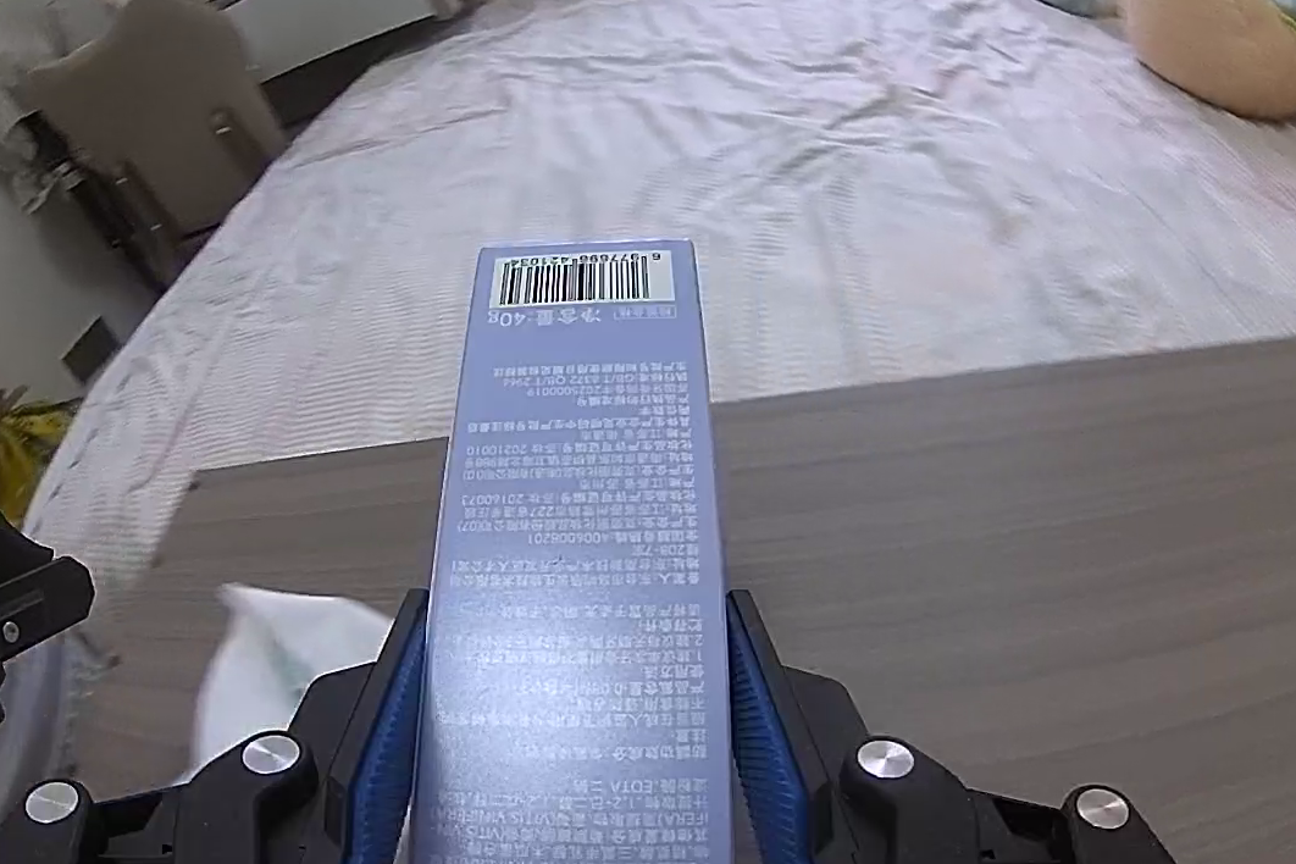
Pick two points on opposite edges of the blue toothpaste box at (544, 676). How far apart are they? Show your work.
True size ≈ 4.2 cm
Edge pixels: (428, 675), (726, 680)
Size in the image = √((726 - 428)² + (680 - 675)²) = 298 px
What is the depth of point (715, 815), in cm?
8.8
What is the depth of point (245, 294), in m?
0.722
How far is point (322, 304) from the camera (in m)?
0.653
